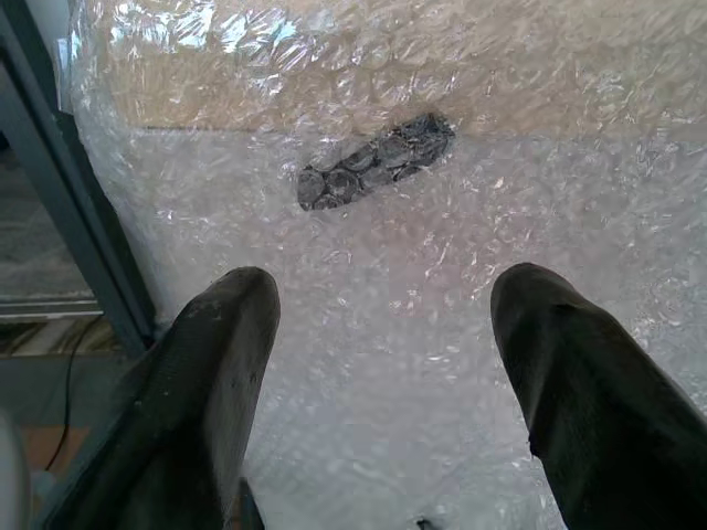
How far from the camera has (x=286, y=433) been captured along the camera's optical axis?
0.705 feet

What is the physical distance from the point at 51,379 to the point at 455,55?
107.9 cm

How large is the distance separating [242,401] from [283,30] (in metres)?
0.099

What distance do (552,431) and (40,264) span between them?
1318 millimetres

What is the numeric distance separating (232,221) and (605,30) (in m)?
0.125

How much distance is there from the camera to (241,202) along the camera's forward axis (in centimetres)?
15.2

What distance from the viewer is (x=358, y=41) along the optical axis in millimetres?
123

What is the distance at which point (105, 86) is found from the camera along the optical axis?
0.452 ft

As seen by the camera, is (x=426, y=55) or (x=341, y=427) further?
(x=341, y=427)

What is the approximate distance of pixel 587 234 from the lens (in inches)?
5.97

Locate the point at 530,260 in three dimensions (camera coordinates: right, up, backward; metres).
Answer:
(0.061, 0.002, -0.158)

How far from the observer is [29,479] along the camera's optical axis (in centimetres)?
27.3

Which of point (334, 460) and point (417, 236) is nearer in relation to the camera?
point (417, 236)

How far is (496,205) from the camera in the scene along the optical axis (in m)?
0.147

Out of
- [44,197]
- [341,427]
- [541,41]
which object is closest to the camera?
[541,41]

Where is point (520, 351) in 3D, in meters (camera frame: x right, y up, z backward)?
(0.032, -0.017, -0.087)

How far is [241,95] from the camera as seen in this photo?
0.434 ft

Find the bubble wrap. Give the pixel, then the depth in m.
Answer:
(442,221), 0.151 m
